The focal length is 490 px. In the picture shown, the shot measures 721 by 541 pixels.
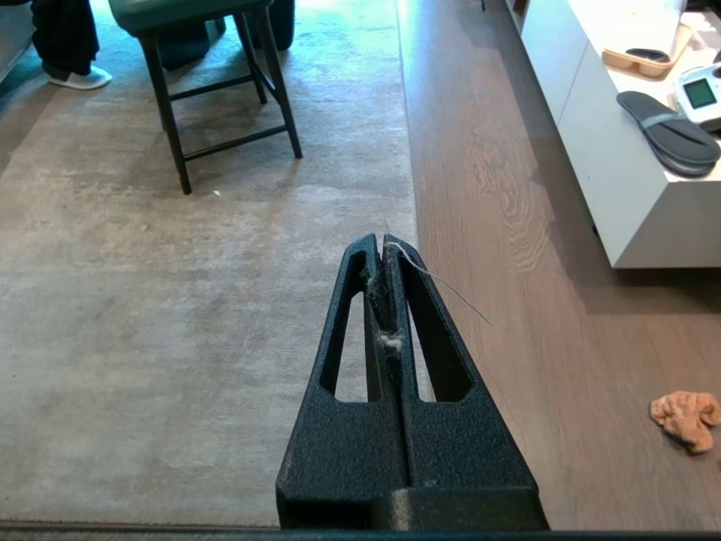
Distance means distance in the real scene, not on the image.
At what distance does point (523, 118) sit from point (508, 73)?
0.301 m

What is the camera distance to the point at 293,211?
5.041 ft

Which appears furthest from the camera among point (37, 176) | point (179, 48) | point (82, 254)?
point (179, 48)

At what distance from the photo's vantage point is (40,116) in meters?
1.845

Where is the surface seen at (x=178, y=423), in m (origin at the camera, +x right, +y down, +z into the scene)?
(-0.436, 0.366, 1.118)

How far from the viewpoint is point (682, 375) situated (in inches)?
47.75

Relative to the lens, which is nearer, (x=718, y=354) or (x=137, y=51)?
(x=718, y=354)

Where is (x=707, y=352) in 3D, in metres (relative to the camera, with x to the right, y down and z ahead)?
(0.879, 0.210, 1.251)

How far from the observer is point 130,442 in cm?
108.7

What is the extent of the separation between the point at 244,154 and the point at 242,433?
100.3 centimetres

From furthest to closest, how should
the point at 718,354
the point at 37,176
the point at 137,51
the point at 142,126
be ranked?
the point at 137,51 > the point at 142,126 > the point at 37,176 > the point at 718,354

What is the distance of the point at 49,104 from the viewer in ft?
6.204

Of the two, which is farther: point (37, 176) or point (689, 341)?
point (37, 176)

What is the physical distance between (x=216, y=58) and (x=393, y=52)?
0.772 metres

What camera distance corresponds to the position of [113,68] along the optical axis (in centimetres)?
204.2

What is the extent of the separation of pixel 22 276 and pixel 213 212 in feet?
1.944

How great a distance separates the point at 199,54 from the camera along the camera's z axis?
2050 mm

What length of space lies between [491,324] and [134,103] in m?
1.609

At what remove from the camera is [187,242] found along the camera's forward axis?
1456 millimetres

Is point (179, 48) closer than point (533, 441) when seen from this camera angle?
No

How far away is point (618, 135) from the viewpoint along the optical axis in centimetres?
123.0

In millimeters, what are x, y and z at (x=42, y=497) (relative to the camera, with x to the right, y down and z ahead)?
(-706, 503, 1014)

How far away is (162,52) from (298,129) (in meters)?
0.697
